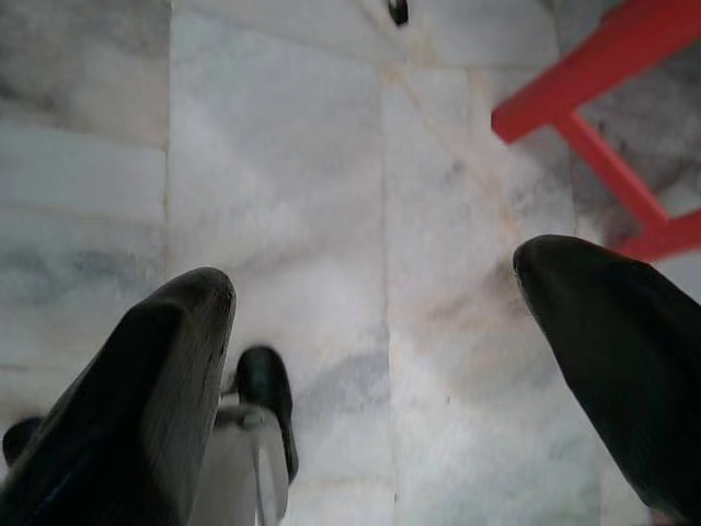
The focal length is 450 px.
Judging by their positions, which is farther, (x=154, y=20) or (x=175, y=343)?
(x=154, y=20)

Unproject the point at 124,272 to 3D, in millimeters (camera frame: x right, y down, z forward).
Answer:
(-316, 18, 618)

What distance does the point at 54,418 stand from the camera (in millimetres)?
57

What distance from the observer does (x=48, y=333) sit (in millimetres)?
601

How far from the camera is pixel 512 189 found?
708mm

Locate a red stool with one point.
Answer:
(593, 68)

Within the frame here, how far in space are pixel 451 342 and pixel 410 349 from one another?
6.4cm

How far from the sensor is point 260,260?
639 mm

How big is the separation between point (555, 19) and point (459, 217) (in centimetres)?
40.3

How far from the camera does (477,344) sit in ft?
2.197

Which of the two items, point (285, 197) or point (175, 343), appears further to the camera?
point (285, 197)

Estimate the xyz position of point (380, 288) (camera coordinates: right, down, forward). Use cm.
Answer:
(4.7, 4.4, 66.4)

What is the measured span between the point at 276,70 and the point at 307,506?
2.102 ft

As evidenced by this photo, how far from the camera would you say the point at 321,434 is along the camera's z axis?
0.630m

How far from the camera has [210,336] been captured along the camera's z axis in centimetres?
8.5

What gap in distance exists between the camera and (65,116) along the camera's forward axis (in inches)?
24.82

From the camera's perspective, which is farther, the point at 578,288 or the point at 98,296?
the point at 98,296

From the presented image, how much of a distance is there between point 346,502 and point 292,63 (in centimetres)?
65.6
